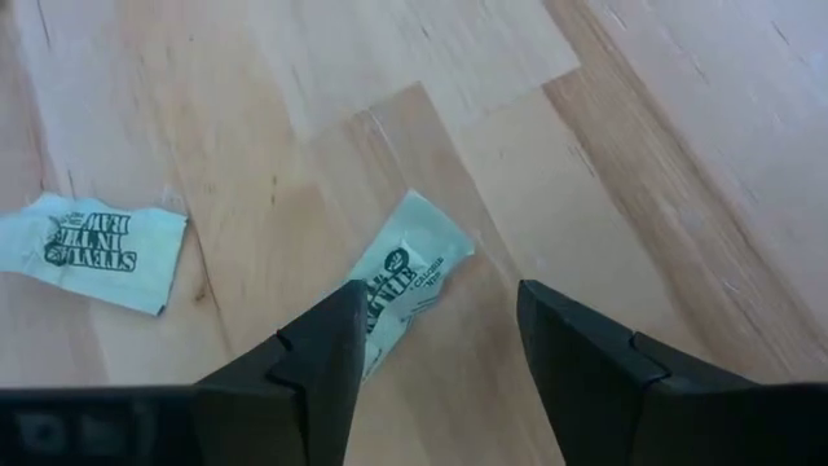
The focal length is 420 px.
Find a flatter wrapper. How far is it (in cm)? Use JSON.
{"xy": [421, 245], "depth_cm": 12.2}
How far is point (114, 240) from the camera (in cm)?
13.6
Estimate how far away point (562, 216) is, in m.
0.116
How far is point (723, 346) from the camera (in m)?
0.103
